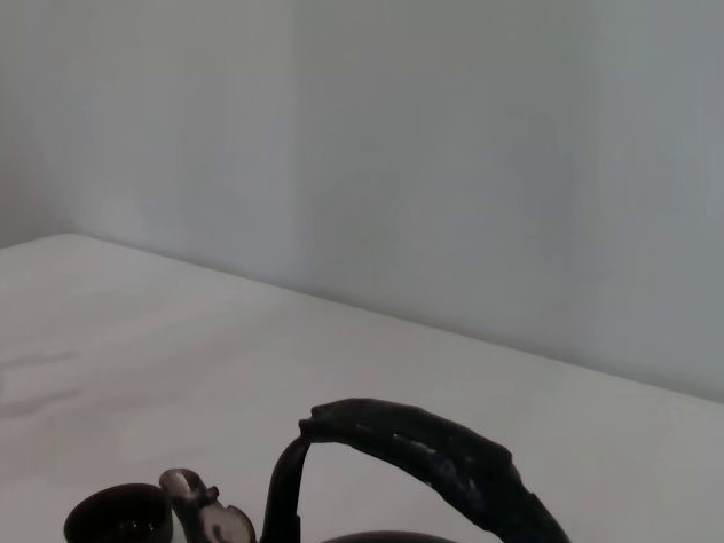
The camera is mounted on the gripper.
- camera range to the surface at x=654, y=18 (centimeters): 43.0
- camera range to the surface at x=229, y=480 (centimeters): 43.6
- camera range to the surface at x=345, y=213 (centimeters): 63.9
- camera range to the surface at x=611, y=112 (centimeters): 47.0
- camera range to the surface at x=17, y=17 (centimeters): 79.8
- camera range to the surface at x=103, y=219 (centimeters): 85.8
